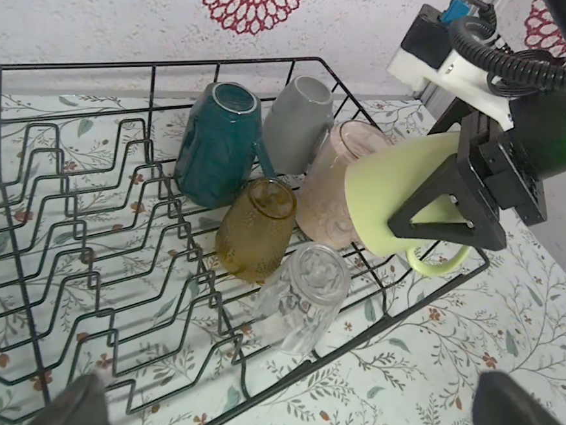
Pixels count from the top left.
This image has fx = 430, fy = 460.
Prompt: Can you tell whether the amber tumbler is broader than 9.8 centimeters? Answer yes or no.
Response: No.

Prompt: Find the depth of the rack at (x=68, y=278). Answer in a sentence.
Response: The rack at (x=68, y=278) has a depth from the camera of 38.6 centimeters.

